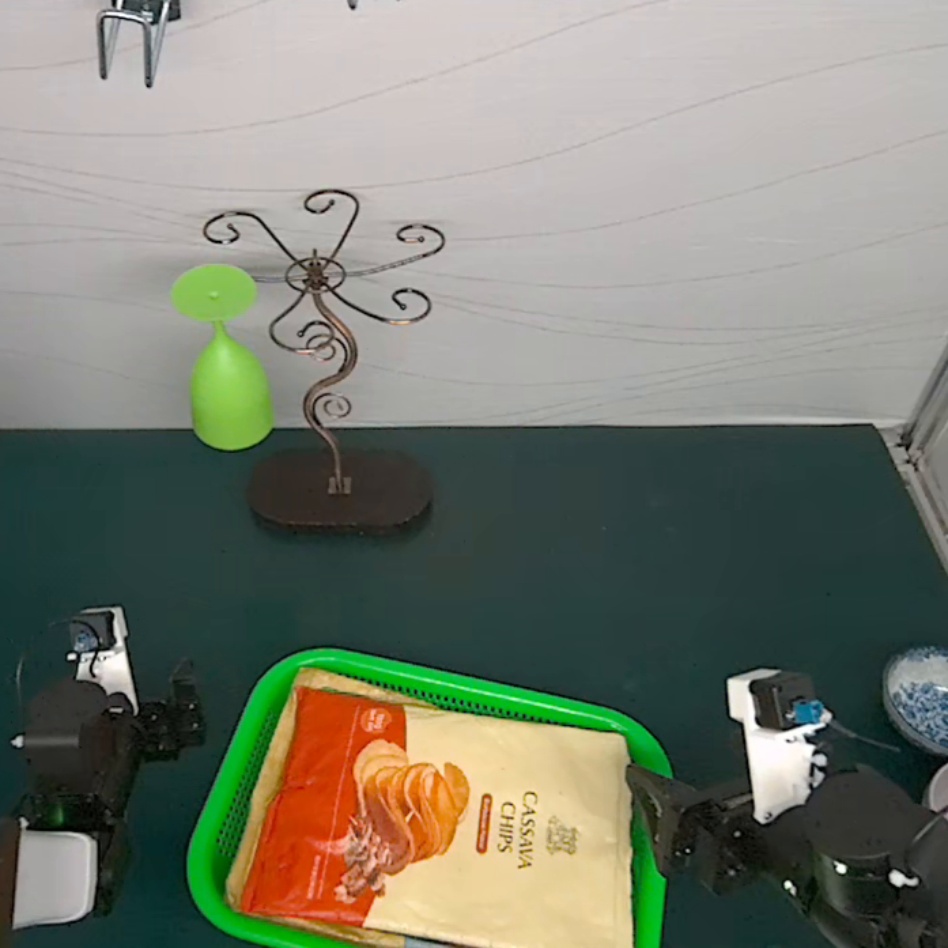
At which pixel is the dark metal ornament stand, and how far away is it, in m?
(297, 491), 1.171 m
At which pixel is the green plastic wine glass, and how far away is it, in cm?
(238, 418), 98.8 cm
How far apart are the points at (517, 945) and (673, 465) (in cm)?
67.3
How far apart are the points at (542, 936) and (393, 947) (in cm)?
12.0
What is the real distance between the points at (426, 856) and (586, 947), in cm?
13.6
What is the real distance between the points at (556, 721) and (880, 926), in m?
0.376
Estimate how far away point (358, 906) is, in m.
0.750
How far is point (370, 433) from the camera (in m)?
1.123
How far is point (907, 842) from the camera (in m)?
0.516
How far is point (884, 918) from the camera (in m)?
0.546
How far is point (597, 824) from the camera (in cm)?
80.5
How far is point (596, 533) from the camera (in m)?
1.165
